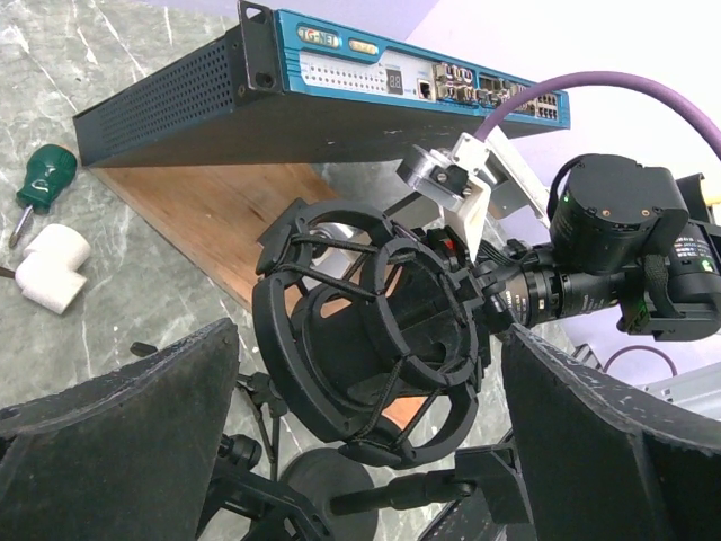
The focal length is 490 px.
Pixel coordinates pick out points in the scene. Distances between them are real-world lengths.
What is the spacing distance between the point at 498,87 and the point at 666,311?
24.1 centimetres

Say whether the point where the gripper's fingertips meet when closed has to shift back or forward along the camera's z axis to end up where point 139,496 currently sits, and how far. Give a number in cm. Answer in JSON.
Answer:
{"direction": "back", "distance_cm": 5.8}

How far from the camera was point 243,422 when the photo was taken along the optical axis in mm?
454

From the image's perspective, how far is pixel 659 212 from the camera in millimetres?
264

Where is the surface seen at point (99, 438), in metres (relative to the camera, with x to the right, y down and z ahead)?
(-0.041, 0.027, 0.079)

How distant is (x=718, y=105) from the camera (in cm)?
68.8

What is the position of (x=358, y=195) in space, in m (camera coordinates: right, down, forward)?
(-0.001, -0.107, 0.700)

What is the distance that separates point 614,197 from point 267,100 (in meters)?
0.202

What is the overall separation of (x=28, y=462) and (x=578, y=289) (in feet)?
1.046

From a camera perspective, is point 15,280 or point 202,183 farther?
point 202,183

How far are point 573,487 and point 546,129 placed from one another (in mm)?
551

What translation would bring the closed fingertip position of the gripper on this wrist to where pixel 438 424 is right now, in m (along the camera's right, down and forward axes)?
(0.095, 0.172, 0.446)

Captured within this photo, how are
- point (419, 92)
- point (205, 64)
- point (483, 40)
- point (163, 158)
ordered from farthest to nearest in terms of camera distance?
point (483, 40) > point (163, 158) > point (419, 92) > point (205, 64)

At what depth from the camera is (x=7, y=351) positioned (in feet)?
1.225

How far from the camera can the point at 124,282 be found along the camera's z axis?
44.7 cm

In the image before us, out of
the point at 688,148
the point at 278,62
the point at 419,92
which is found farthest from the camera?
the point at 688,148

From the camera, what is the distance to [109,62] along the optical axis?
1.786ft

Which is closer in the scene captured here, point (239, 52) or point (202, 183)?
point (239, 52)

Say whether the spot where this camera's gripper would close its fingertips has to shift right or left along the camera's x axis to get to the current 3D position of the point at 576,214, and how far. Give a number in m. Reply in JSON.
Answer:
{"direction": "right", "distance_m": 0.121}

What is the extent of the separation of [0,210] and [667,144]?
34.00 inches

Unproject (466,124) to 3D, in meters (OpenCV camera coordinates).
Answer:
(0.097, -0.132, 0.437)

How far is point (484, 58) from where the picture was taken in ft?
2.946

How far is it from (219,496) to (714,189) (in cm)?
60.9

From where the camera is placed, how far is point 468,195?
1.000 feet

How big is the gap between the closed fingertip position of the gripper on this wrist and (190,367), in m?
0.055

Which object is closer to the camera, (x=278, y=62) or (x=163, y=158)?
(x=278, y=62)

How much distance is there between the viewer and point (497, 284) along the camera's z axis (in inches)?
12.32
